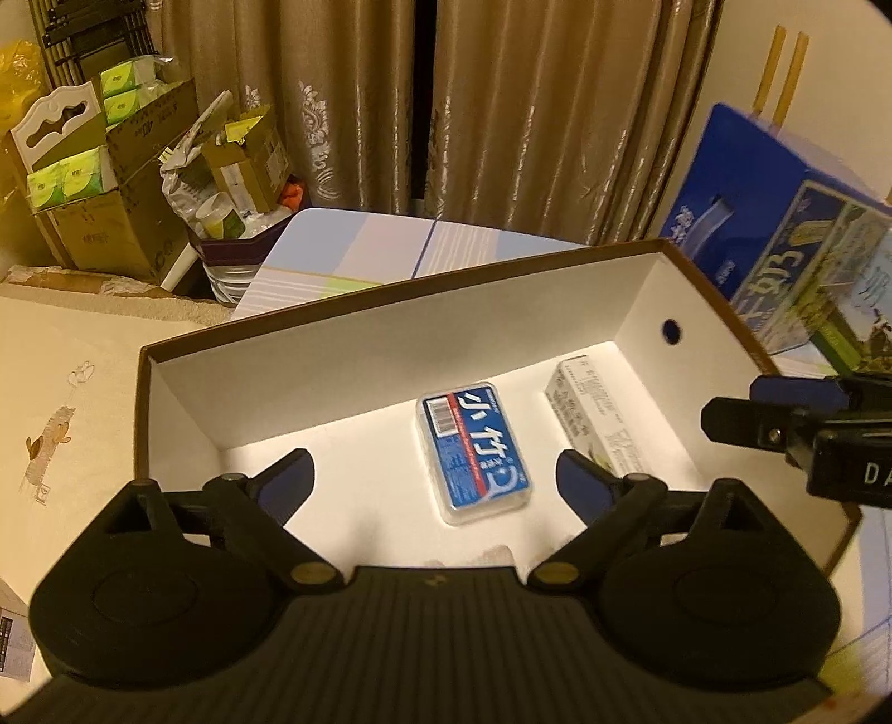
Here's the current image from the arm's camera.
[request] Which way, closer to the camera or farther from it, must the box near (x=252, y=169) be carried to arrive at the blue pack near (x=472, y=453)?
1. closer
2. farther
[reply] 1
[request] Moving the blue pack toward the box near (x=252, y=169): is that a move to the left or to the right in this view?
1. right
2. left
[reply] 2
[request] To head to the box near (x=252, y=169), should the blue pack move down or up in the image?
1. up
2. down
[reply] 1
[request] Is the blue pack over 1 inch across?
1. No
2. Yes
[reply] 2
